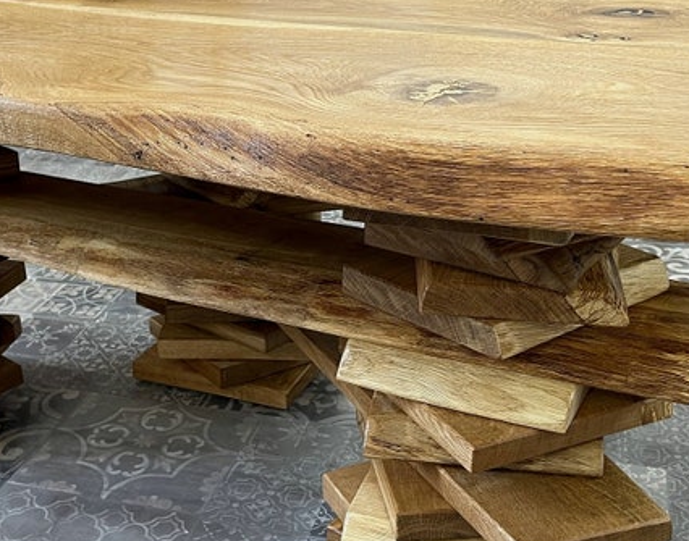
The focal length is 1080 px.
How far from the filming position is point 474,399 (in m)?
1.10

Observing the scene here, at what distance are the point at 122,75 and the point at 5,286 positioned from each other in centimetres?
70

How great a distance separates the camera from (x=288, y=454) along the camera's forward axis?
170 cm

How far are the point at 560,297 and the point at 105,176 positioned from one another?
7.20 ft

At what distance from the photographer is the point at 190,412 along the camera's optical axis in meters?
1.81

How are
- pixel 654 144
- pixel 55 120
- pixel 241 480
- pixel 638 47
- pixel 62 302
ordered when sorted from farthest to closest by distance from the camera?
pixel 62 302 > pixel 241 480 > pixel 638 47 > pixel 55 120 > pixel 654 144

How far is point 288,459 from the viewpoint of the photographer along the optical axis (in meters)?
1.68

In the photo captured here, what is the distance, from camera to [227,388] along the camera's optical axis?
6.05 ft

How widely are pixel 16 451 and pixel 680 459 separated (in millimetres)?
1028

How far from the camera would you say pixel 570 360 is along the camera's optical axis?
1077 millimetres

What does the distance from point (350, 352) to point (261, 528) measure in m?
0.46

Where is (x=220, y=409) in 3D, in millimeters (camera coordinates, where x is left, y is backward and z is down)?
(210, -1821, 236)

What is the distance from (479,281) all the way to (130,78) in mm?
414

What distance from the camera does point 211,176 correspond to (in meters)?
0.95

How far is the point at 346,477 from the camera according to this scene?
133 centimetres

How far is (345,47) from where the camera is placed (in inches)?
48.7

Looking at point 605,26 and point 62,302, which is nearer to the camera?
point 605,26

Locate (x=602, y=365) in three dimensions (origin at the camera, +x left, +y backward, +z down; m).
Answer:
(-0.25, -1.07, 0.09)

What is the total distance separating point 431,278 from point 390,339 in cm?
10

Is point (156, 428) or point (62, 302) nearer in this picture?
point (156, 428)

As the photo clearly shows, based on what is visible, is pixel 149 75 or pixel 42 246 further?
pixel 42 246

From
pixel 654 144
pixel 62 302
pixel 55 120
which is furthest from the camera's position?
pixel 62 302

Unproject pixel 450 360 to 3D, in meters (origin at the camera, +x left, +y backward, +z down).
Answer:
(-0.11, -1.12, 0.09)
